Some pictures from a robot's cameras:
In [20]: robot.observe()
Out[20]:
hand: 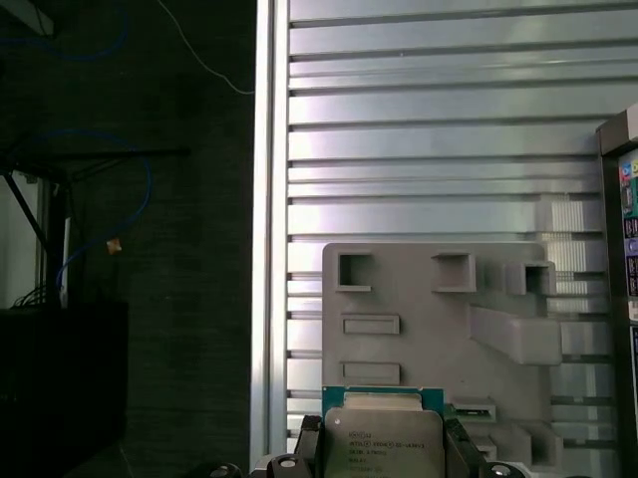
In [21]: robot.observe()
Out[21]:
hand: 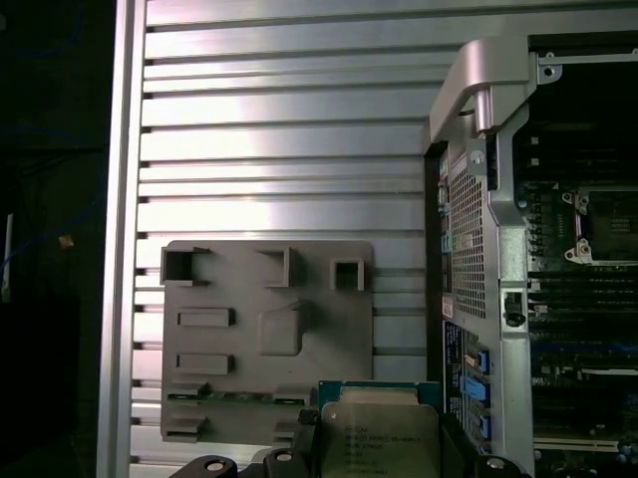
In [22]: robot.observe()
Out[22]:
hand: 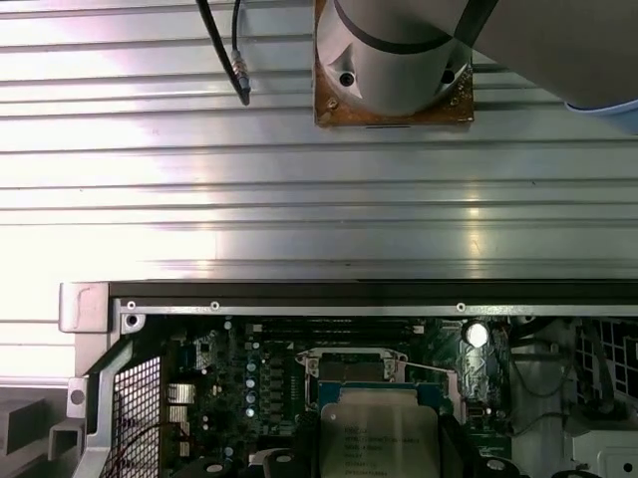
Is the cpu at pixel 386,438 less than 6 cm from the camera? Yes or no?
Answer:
No.
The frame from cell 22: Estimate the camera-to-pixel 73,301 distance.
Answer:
Approximately 22.7 cm.
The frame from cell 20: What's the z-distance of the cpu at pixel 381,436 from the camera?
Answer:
Approximately 14.7 cm.
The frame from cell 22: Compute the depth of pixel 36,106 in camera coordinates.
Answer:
Approximately 40.3 cm.
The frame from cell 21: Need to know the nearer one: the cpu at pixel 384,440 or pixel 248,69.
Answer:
The cpu at pixel 384,440.
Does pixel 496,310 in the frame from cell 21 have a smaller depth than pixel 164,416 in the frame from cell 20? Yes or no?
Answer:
Yes.
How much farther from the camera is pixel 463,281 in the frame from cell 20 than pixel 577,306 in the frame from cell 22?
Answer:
16.5 cm.
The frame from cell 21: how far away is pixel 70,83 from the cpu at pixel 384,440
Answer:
Approximately 171.7 cm.
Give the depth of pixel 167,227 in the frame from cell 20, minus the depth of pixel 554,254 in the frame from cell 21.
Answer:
99.3 cm.
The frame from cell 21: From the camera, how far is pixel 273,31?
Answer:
Approximately 43.3 cm.
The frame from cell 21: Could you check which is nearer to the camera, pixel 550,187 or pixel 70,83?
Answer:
Pixel 550,187.
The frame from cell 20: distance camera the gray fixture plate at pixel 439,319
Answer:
Approximately 39.2 cm.
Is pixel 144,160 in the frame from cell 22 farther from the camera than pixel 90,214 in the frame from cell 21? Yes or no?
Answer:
No.
